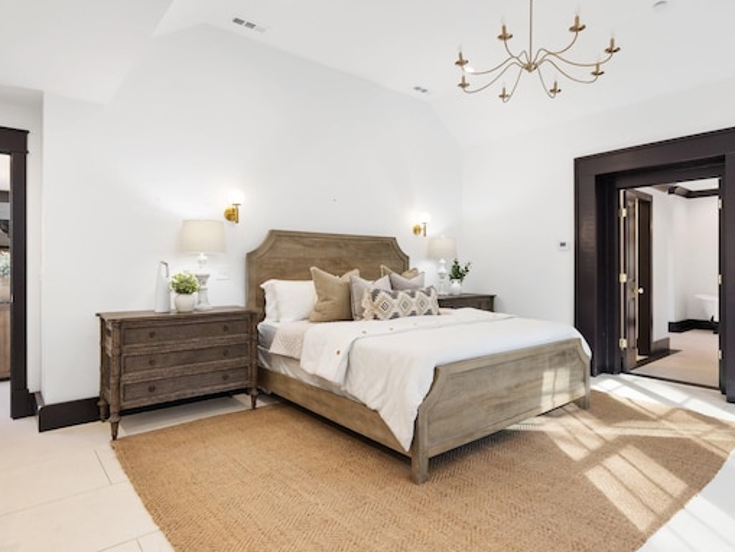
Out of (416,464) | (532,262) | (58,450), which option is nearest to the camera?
(416,464)

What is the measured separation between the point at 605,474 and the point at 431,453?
3.36ft

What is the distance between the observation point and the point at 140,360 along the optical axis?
3.26m

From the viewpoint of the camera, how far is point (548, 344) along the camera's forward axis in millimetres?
3432

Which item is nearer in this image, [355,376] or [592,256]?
[355,376]

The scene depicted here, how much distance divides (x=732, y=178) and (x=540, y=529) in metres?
3.72

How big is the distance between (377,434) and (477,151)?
455 centimetres

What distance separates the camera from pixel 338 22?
13.4 ft

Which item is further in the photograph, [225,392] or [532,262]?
[532,262]

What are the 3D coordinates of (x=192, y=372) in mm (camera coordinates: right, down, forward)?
(-1337, 732, 3472)

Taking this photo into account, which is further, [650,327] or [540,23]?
[650,327]

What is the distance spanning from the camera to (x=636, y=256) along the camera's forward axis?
5.62 m

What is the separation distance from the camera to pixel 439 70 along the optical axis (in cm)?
508

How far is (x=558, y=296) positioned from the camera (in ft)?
17.7

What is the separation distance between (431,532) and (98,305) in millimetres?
3067

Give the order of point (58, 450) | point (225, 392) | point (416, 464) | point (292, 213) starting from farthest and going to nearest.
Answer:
1. point (292, 213)
2. point (225, 392)
3. point (58, 450)
4. point (416, 464)

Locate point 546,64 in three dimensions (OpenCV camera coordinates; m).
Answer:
(1.82, -2.15, 4.63)

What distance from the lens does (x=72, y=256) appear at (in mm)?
3546

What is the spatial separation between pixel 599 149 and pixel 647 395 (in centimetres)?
260

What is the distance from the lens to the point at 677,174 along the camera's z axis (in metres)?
4.62

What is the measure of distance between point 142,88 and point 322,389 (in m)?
2.90

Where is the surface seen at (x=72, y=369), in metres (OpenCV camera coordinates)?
(-2.33, 0.73, 3.58)

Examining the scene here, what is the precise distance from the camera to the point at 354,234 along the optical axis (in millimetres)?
5208
